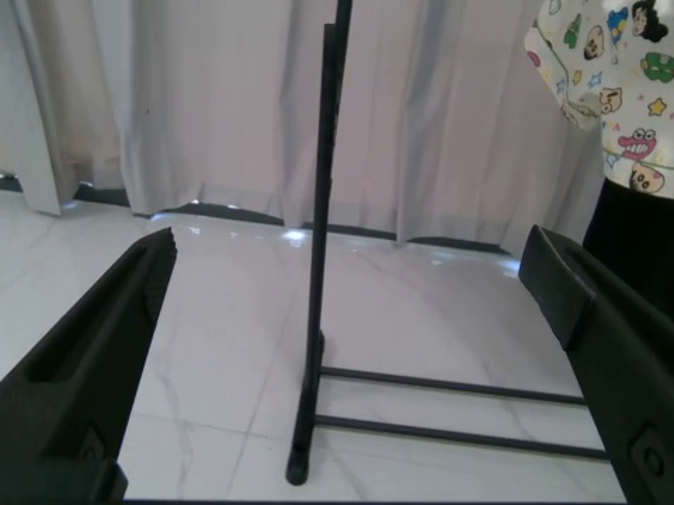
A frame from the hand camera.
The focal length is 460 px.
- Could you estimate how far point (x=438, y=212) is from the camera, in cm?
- Roughly 158.7cm.
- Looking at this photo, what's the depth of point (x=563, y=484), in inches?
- Roughly 34.1in.
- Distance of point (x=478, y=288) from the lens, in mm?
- Roughly 1417mm.
